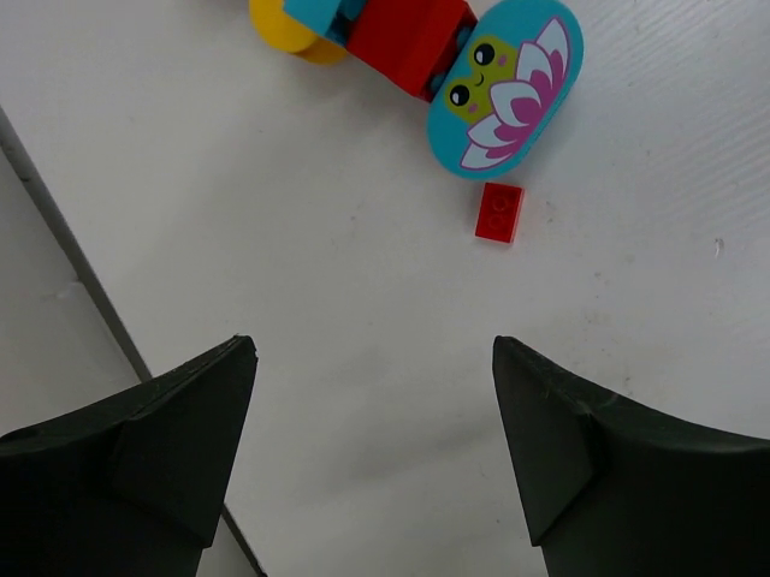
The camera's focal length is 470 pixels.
- In this picture, the small red lego at x=501, y=203 is left of the gripper or right?
- right
- How much reach is still needed along the approach axis to get level with the small red lego at x=501, y=203? In centimetres, please. A rough figure will do. Spell it out.
- eight centimetres
